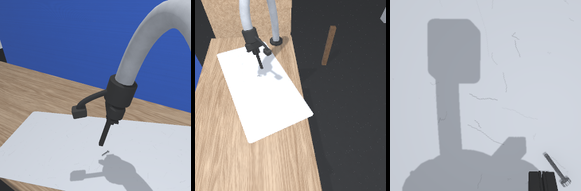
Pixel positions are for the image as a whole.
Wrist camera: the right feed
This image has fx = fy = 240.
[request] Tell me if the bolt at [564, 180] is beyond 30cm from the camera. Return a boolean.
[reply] false
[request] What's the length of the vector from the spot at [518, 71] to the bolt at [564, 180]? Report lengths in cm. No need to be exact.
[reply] My estimate is 8cm.
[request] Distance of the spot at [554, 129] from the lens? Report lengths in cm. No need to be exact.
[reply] It's roughly 17cm from the lens.
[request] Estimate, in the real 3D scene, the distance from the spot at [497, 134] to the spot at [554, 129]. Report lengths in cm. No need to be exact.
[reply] ~4cm
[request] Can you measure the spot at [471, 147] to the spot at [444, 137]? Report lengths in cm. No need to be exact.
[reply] It comes to 2cm.
